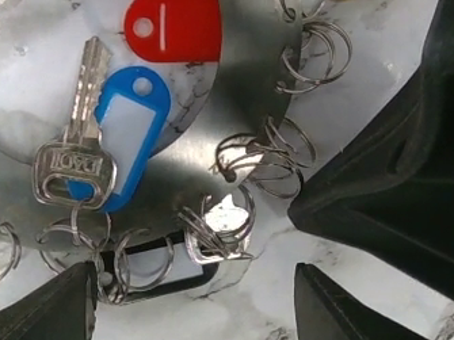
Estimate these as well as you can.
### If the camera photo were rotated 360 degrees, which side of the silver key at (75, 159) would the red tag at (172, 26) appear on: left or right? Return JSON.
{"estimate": "right"}

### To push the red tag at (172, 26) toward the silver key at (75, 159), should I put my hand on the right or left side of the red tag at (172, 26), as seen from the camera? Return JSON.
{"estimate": "right"}

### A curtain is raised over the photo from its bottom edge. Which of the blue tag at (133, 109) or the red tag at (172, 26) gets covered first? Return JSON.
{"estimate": "the blue tag"}

